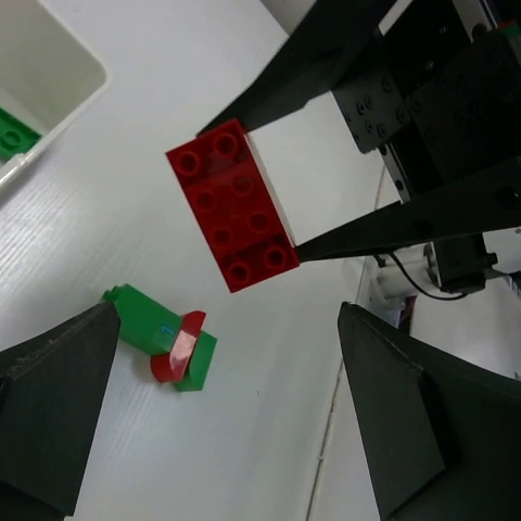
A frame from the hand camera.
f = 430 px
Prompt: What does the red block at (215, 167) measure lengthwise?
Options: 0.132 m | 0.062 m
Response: 0.062 m

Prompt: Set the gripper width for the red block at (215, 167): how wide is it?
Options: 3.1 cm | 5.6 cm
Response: 3.1 cm

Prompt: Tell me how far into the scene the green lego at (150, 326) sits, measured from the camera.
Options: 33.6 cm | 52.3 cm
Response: 33.6 cm

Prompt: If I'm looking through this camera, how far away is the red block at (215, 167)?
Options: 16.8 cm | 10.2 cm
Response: 16.8 cm

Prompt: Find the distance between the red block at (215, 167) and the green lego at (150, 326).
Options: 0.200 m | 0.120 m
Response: 0.200 m

